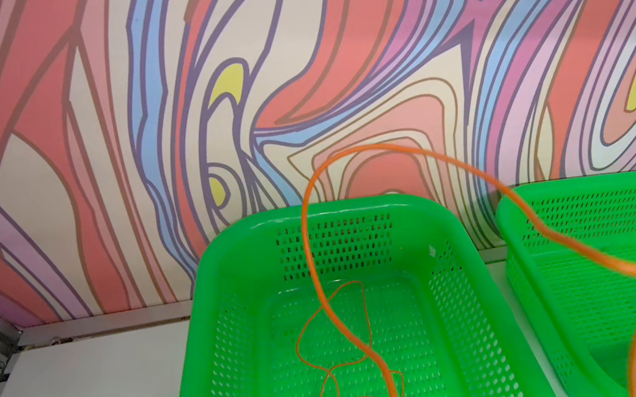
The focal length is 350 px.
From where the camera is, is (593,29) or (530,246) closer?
(593,29)

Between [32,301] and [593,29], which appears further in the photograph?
[32,301]

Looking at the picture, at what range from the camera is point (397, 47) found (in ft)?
1.034

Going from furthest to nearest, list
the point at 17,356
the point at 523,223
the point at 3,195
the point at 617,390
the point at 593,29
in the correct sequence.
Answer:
the point at 17,356
the point at 523,223
the point at 3,195
the point at 593,29
the point at 617,390

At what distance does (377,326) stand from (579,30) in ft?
1.159

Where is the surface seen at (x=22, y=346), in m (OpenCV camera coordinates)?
(-0.321, 0.159, 0.451)

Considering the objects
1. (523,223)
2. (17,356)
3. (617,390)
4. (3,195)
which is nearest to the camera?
(617,390)

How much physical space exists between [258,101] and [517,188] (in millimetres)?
306

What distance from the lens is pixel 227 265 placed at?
0.366 meters

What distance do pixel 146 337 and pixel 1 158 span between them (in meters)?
0.197

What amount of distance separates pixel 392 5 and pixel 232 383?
329 millimetres

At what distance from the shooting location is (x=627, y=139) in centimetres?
38.9

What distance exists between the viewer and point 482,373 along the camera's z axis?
0.286m

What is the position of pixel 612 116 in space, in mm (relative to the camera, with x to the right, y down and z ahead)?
(355, -95, 369)

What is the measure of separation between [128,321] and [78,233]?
11.8 cm

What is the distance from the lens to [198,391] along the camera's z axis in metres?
0.264

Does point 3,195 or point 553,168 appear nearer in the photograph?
point 3,195

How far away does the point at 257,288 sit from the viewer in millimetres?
403

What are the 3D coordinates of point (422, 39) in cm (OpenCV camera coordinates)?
(9.5, -13.3, 31.3)

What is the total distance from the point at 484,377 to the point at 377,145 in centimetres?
23.4

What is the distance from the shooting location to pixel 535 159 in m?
0.396

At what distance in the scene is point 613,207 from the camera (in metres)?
0.401

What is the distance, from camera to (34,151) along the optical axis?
13.60 inches
